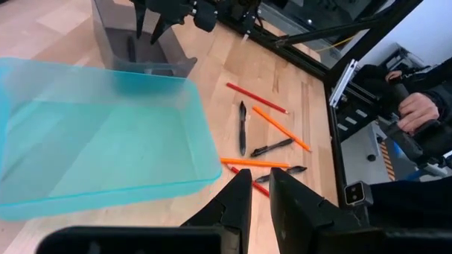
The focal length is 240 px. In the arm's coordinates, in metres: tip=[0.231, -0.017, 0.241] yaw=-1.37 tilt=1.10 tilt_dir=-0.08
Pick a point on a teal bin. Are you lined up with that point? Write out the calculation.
Teal bin: at (104, 144)
Going straight down, the gripper lands: below the image
Gap right in the image ≈ -0.093 m
Gap up in the image ≈ 0.159 m
Image right, in the arm's axes = (cos(yaw), sin(yaw)) = (cos(-1.37), sin(-1.37)) = (0.199, -0.980)
Image up, in the arm's axes = (-sin(yaw), cos(yaw)) = (0.980, 0.199)
Move = gap right × image right + gap up × image up = -0.093 × (0.199, -0.980) + 0.159 × (0.980, 0.199) = (0.137, 0.123) m
Goal = tip + move = (0.231, -0.017) + (0.137, 0.123) = (0.368, 0.106) m
Distance to move = √(0.137² + 0.123²) = 0.184 m
Lined up (within 0.02 m)? 0.184 ≥ 0.02, so no
